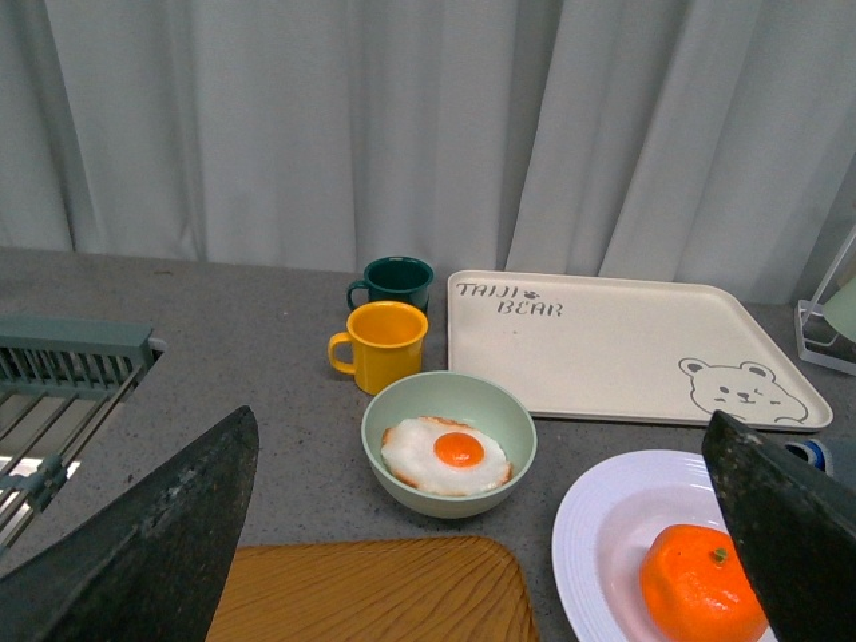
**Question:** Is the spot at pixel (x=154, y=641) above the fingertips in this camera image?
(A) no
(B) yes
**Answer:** A

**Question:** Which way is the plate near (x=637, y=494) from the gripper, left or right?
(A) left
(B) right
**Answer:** B

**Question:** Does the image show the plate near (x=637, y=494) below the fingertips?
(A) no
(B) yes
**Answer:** B

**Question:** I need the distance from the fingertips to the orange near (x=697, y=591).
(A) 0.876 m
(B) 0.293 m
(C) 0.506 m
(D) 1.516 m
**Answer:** B

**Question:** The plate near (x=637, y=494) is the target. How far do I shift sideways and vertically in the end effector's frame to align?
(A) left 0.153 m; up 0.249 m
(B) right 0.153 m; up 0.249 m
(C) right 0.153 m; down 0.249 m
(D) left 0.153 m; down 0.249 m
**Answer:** C

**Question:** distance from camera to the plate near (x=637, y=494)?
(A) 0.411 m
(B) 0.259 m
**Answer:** A

